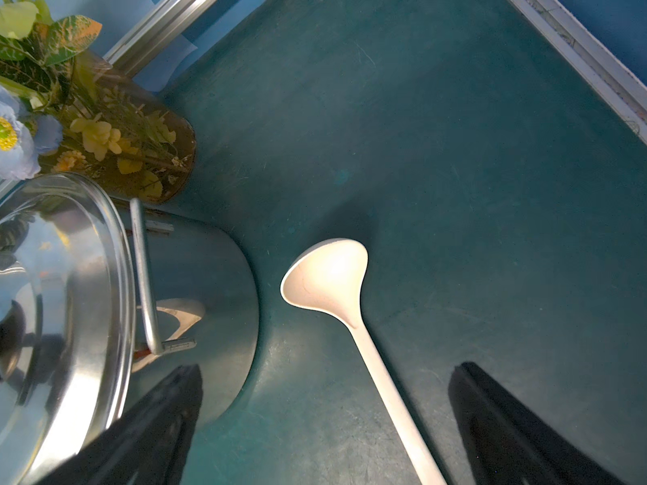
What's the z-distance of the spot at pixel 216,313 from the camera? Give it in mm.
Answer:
Around 269 mm
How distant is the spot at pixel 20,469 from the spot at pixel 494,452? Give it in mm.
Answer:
Around 259 mm
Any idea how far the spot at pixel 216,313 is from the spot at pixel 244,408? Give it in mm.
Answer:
Around 132 mm
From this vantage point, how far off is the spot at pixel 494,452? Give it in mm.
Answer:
Around 81 mm
